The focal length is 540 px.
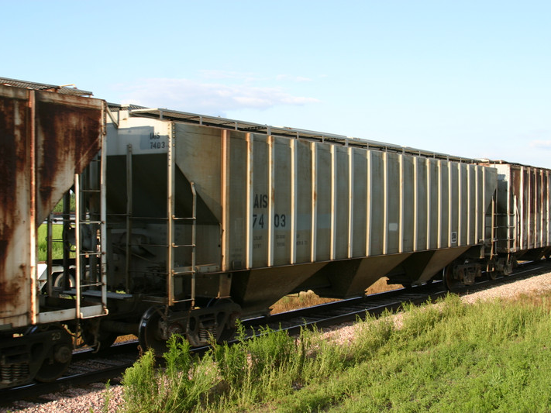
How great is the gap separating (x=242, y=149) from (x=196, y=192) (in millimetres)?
1289

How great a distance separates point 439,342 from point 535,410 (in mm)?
3439

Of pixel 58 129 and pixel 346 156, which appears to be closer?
pixel 58 129

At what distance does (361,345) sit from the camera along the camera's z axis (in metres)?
8.82

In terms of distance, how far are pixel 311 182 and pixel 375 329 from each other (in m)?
3.12

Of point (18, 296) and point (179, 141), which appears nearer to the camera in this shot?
point (18, 296)

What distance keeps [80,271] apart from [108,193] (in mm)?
2371

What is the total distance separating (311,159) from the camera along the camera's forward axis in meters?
10.7

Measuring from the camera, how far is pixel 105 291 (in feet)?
23.9

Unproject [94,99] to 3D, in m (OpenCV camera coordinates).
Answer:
(-2.39, -1.41, 7.10)

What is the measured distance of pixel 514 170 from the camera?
19.4m

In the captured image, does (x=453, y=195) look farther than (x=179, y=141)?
Yes

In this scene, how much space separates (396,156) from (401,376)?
7101mm

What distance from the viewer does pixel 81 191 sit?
7.19 metres

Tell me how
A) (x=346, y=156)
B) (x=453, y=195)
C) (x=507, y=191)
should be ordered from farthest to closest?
(x=507, y=191)
(x=453, y=195)
(x=346, y=156)

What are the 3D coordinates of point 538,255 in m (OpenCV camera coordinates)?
(11.44, 2.12, 23.53)

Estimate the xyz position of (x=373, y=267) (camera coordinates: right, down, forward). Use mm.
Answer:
(2354, 1476, 13047)

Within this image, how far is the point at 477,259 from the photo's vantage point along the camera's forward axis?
1829 centimetres

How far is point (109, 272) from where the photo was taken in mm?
9349

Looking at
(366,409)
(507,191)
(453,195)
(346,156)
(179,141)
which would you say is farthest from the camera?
(507,191)

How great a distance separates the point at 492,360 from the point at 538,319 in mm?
3489

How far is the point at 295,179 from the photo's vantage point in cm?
1028

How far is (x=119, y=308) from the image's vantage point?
335 inches
